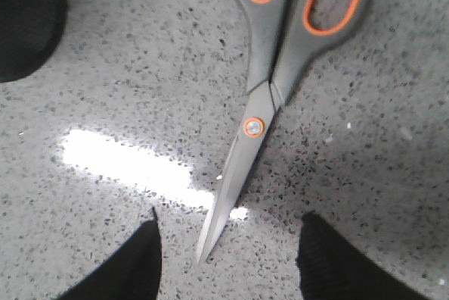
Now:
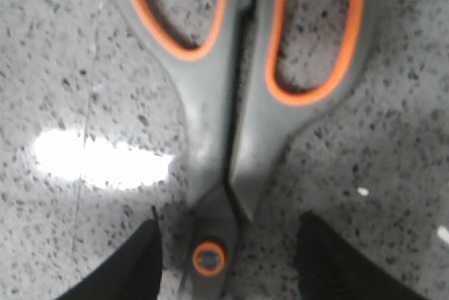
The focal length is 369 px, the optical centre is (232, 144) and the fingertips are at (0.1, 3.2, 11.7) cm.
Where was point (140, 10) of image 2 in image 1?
out of view
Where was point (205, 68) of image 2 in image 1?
[267, 9]
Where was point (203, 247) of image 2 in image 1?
[250, 120]
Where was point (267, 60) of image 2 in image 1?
[304, 8]
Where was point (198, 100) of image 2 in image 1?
[260, 26]
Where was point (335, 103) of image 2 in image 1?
[342, 36]
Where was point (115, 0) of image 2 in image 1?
out of view
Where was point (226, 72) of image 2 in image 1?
[279, 14]
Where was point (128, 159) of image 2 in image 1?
[209, 66]
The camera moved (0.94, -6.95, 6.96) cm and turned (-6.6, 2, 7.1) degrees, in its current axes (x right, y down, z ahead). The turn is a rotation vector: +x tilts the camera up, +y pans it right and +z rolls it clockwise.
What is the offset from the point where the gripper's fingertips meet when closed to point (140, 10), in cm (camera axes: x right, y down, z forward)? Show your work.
Match in image 1: out of view, so can't triangulate
Estimated depth: about 11.3 cm
Right of the camera = (x - centre x) * depth / focal length = (140 - 232) * 11.3 / 369 = -2.8 cm
Down from the camera = (y - centre y) * depth / focal length = (10 - 144) * 11.3 / 369 = -4.1 cm
From the fingertips = (right, down, depth) - fingertips = (-2.8, -4.1, 11.3) - (0.1, 3.2, 11.7) = (-2.9, -7.3, -0.4) cm
Between the fingers? no
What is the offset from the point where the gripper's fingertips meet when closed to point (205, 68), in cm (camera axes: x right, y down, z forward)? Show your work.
Match in image 1: (267, 9)
Lens distortion: small
Corrected for the turn = (267, 9) rotated by (6.6, -2, -7.1) degrees = (235, -44)
Parallax in y = -44 - 68 = -112 px
Pixels from centre = -44 - 144 = -188 px
Depth = (focal length * move down - pixels from centre * move ahead) / parallax = (369 * (-6.95) - (-188) * 6.96) / (-112) = (-2564.55 - (-1308.48)) / (-112) = -1256.07 / (-112) = 11.2 cm
Right of the camera = (x - centre x) * depth / focal length = (205 - 232) * 11.2 / 369 = -0.8 cm
Down from the camera = (y - centre y) * depth / focal length = (68 - 144) * 11.2 / 369 = -2.3 cm
From the fingertips = (right, down, depth) - fingertips = (-0.8, -2.3, 11.2) - (0.1, 3.2, 11.7) = (-0.9, -5.5, -0.5) cm
Between the fingers? no
